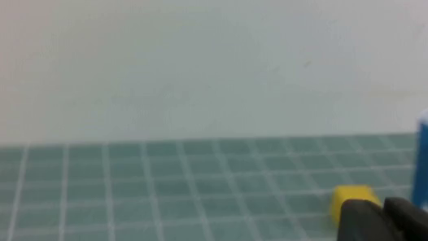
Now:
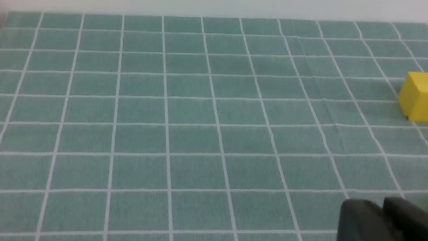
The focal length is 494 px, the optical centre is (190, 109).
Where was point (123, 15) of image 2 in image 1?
[66, 145]
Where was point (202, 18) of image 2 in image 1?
[144, 142]
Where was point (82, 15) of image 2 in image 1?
[25, 147]
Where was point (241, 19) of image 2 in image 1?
[181, 141]
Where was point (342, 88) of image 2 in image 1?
[278, 203]
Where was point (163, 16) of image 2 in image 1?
[105, 143]
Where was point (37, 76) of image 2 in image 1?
out of view
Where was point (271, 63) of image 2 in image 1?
[211, 183]
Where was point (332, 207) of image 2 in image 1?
out of view
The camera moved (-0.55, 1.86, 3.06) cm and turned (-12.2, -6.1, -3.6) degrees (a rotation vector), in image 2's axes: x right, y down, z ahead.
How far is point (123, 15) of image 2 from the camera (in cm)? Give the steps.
Match in image 1: (66, 145)
Lens distortion: small
With the camera's turn undone = (66, 145) rotated by (12.2, 6.1, 3.6) degrees = (121, 33)
Parallax in y = 33 - 15 = 18 px
Pixels from centre = 33 - 109 = -76 px
Depth = (focal length · move down - pixels from centre · move ahead) / parallax = (494 · 1.86 - (-76) · 3.06) / 18 = (918.84 - (-232.56)) / 18 = 1151.4 / 18 = 64.0 cm
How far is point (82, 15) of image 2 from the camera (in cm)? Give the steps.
Match in image 1: (25, 147)
Lens distortion: small
With the camera's turn undone = (25, 147) rotated by (12.2, 6.1, 3.6) degrees = (82, 33)
Parallax in y = 33 - 15 = 18 px
Pixels from centre = 33 - 109 = -76 px
Depth = (focal length · move down - pixels from centre · move ahead) / parallax = (494 · 1.86 - (-76) · 3.06) / 18 = (918.84 - (-232.56)) / 18 = 1151.4 / 18 = 64.0 cm
